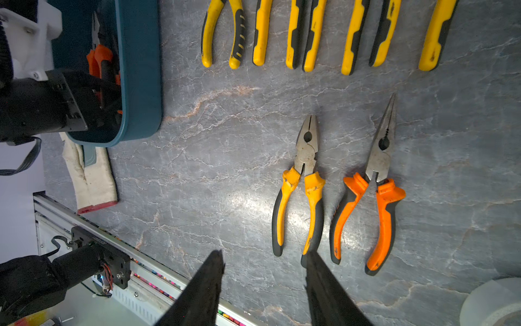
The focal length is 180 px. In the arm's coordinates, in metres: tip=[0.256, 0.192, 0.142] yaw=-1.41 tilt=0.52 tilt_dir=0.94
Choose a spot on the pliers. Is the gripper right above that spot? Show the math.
Pliers: at (304, 166)
Where the gripper would land: (304, 192)
Gap right in the picture ≈ 0.002 m
Gap up in the picture ≈ 0.031 m
Picture right, in the arm's axes = (cos(yaw), sin(yaw)) = (cos(-1.41), sin(-1.41)) = (0.160, -0.987)
Picture up, in the arm's axes = (-sin(yaw), cos(yaw)) = (0.987, 0.160)
Move = gap right × picture right + gap up × picture up = 0.002 × (0.160, -0.987) + 0.031 × (0.987, 0.160) = (0.031, 0.003) m
New position = tip + move = (0.256, 0.192) + (0.031, 0.003) = (0.287, 0.195) m
Distance to move = √(0.031² + 0.003²) = 0.031 m
Lined up (within 0.02 m)? 0.031 ≥ 0.02, so no
